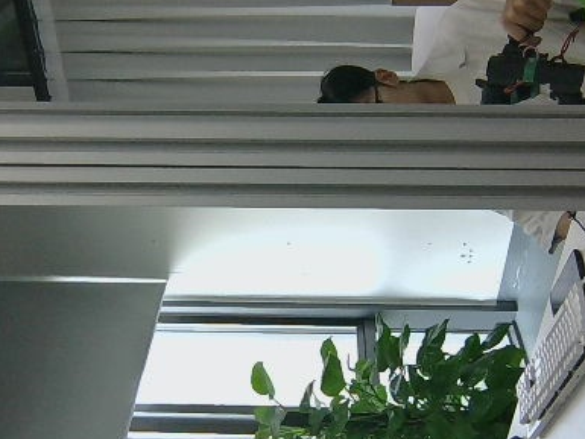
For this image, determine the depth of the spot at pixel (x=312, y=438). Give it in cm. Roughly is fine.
308 cm
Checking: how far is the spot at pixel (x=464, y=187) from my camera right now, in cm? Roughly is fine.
45 cm
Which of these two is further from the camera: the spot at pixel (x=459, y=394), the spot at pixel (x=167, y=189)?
the spot at pixel (x=459, y=394)
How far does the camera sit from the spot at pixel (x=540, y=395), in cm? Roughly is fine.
133 cm
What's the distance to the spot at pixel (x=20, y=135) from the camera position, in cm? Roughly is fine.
44 cm
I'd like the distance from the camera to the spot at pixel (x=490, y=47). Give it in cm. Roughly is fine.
148 cm
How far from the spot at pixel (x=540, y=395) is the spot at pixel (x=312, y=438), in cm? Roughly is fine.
191 cm
